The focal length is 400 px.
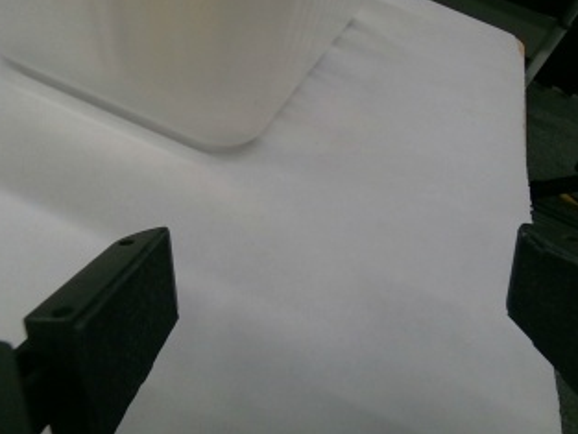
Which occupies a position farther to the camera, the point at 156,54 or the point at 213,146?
the point at 213,146

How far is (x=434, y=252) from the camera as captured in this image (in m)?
0.177

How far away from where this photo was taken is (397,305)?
155 millimetres

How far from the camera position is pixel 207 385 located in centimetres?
12.1

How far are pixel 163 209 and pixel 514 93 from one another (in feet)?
0.918

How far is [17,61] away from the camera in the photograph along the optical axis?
7.14 inches

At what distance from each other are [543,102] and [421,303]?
7.242 feet

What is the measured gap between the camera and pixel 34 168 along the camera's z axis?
0.157m

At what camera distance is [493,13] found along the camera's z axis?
1548 millimetres

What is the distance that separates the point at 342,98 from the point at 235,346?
0.540 ft

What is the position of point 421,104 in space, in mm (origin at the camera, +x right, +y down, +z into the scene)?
(87, -74, 258)

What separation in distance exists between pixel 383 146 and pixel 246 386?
0.146m

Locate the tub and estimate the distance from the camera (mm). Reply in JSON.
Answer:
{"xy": [167, 60], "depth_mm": 149}

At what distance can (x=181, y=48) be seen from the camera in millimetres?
143

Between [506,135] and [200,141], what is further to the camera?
[506,135]

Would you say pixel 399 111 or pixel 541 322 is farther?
pixel 399 111

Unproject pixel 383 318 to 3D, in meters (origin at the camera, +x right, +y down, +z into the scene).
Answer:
(0.035, 0.038, 0.149)

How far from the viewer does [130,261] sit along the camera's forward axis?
0.077m
